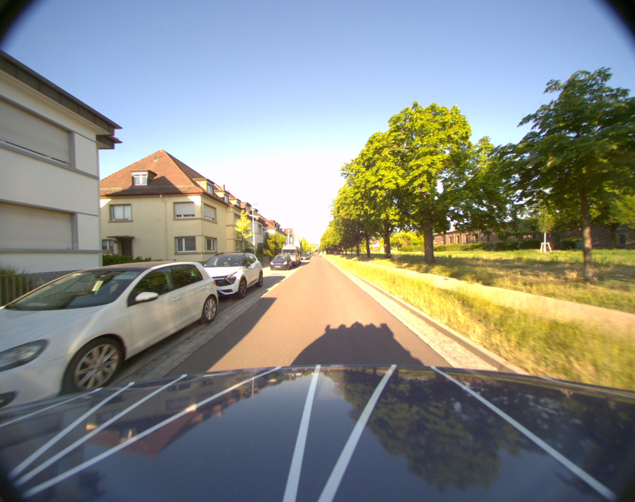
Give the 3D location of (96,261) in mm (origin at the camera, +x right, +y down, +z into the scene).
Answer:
(-9157, 334, 9180)

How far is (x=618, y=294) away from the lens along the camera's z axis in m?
5.13

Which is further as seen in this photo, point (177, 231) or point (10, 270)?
point (177, 231)

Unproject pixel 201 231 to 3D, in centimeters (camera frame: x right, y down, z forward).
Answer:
(-1021, -194, 1933)

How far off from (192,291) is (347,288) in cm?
592

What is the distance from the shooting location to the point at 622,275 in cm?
738

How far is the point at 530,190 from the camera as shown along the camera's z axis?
8.26m

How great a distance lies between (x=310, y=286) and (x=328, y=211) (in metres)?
28.2

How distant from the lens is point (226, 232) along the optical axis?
2461 centimetres

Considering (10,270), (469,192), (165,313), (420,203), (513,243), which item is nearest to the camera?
(165,313)

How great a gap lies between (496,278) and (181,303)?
1002 centimetres

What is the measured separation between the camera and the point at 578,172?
19.2 feet

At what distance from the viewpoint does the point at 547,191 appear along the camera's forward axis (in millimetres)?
7945

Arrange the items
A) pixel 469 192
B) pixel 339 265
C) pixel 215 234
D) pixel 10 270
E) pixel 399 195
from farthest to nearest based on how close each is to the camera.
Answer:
pixel 339 265, pixel 215 234, pixel 399 195, pixel 469 192, pixel 10 270

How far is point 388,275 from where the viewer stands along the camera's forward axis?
32.0ft

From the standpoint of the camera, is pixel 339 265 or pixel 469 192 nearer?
pixel 469 192

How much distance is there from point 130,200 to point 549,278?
2731 centimetres

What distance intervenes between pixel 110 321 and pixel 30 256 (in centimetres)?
767

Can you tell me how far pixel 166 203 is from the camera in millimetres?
19265

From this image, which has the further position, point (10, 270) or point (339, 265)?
point (339, 265)

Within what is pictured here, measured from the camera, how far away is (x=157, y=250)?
1935 centimetres

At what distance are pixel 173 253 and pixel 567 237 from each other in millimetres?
54502

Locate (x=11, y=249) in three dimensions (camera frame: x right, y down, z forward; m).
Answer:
(-9.31, -0.13, 6.76)
